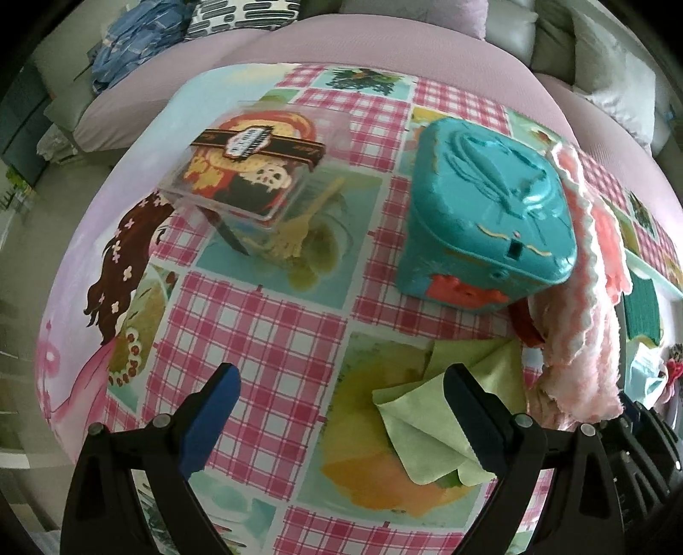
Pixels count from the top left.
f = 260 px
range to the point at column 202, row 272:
17.2 cm
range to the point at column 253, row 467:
13.0 cm
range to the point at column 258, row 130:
13.3 cm
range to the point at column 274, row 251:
17.0 cm
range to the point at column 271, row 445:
13.5 cm
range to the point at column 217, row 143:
13.2 cm
